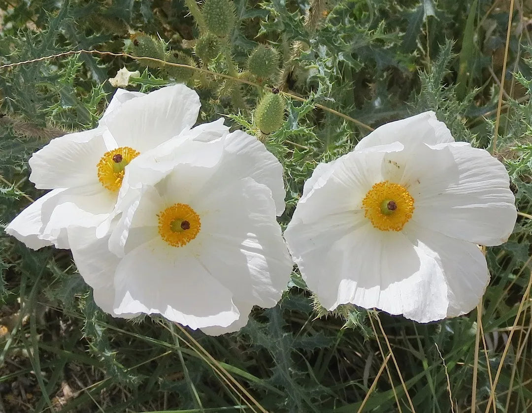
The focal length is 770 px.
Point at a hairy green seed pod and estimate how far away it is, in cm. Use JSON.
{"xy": [270, 113], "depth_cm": 34.6}
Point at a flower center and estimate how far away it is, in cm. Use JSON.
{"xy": [388, 206], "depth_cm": 32.0}
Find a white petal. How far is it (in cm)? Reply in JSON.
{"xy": [244, 243], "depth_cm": 31.4}
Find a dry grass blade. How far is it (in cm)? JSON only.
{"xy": [486, 361], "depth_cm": 40.6}
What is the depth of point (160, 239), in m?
0.316
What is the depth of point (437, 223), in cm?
32.8
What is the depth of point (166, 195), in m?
0.317
